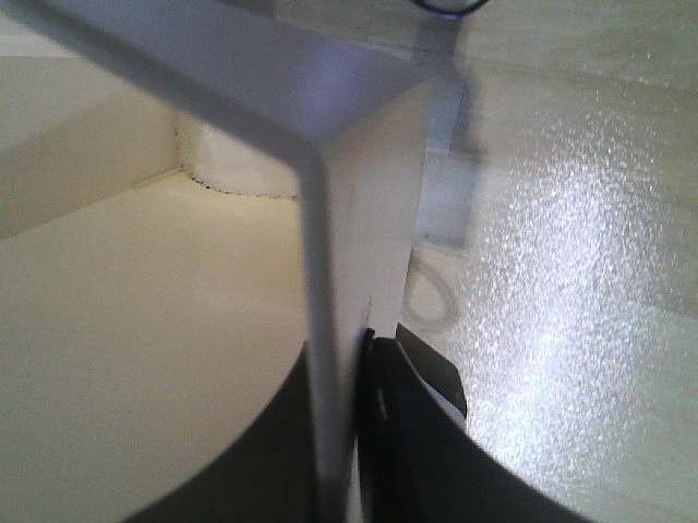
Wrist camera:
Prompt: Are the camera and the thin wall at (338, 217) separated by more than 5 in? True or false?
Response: false

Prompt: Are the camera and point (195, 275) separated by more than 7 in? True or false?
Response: true

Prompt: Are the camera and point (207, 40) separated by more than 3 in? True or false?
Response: true

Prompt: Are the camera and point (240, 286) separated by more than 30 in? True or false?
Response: false

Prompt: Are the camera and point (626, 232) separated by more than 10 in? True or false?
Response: true

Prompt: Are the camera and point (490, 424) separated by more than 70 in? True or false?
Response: false

